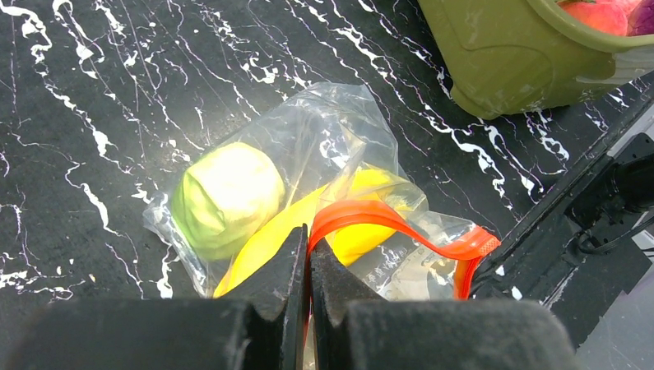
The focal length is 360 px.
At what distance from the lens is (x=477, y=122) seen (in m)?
0.46

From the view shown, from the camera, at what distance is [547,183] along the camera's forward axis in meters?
0.45

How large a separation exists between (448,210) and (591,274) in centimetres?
18.7

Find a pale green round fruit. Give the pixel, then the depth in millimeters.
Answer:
(225, 192), 271 millimeters

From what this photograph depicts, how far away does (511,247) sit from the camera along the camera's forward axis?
0.41 meters

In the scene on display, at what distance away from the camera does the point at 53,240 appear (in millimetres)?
305

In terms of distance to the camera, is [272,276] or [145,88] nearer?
[272,276]

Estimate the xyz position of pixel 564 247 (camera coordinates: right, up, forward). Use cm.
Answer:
(28.3, -7.5, 43.0)

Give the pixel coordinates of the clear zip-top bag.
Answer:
(332, 131)

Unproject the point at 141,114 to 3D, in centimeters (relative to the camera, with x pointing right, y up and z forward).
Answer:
(-19.3, 7.3, 36.3)

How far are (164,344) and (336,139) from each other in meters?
0.37

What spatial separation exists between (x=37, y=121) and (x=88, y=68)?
0.07 m

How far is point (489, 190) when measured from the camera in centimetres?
43.1

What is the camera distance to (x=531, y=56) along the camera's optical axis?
34.2 cm

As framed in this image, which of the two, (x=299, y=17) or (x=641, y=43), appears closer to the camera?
(x=641, y=43)

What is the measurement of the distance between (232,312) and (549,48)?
0.38 metres

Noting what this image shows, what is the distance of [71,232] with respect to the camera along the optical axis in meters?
0.31

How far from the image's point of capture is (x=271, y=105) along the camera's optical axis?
0.40m

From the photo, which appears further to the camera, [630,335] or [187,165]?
[630,335]
